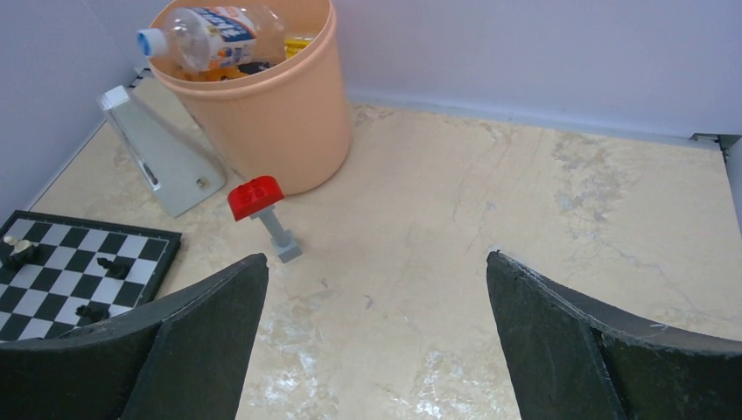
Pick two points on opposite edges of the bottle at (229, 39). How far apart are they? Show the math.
Real size ≈ 18.2 cm
Edges: (137, 42), (284, 38)
Size in the image = √((284 - 137)² + (42 - 38)²) = 147 px
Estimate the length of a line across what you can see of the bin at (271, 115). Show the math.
Real size ≈ 21.5 cm
Edges: (177, 97), (345, 97)
Size in the image = 345 - 177 = 168 px
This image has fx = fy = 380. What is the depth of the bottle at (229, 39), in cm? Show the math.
Depth = focal length · real size / size in the image = 380 · 18.2 / 147 = 47.0 cm
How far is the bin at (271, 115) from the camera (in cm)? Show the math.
Depth = focal length · real size / size in the image = 380 · 21.5 / 168 = 48.6 cm
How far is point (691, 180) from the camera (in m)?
0.57
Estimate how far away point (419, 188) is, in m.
0.61
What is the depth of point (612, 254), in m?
0.52
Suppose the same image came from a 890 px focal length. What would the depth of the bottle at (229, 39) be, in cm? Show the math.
Depth = focal length · real size / size in the image = 890 · 18.2 / 147 = 110.2 cm
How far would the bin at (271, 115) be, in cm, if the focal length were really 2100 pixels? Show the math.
Depth = focal length · real size / size in the image = 2100 · 21.5 / 168 = 268.8 cm
